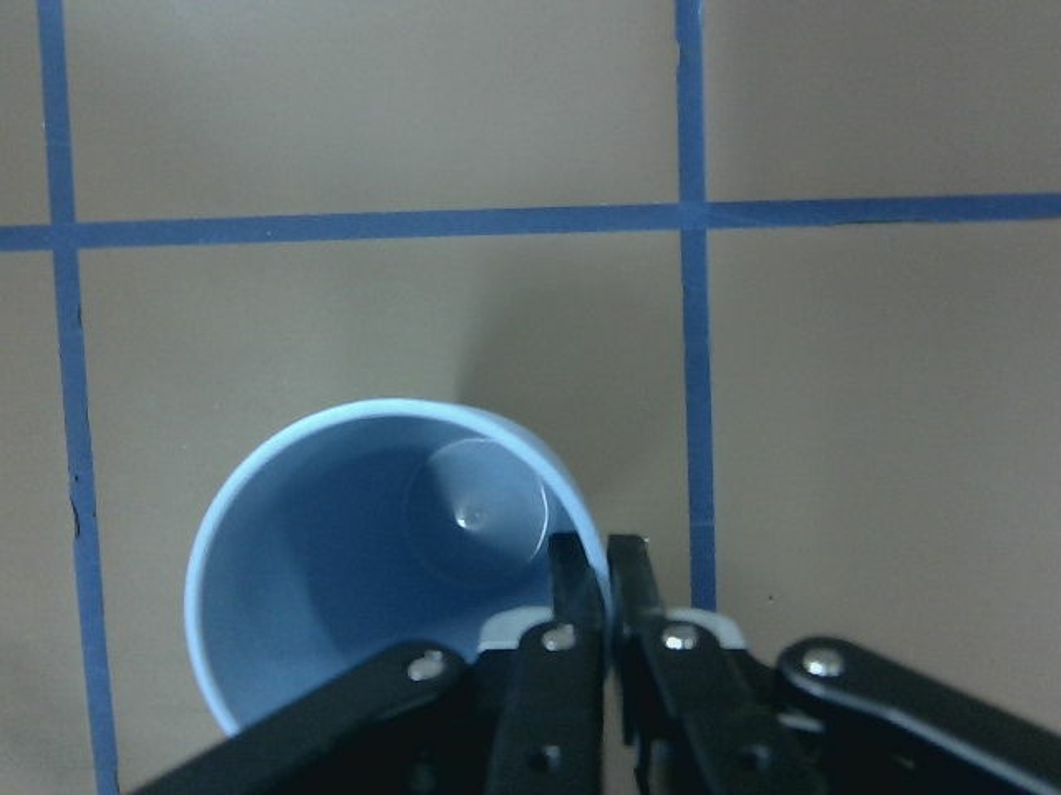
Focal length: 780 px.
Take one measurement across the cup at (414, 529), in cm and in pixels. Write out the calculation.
Actual span ≈ 7.2 cm
Edge pixels: (184, 602), (571, 480)
Apparent span = √((571 - 184)² + (602 - 480)²) = 406 px
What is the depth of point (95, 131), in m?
0.294
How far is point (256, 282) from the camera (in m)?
0.297
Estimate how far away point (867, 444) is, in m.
0.296
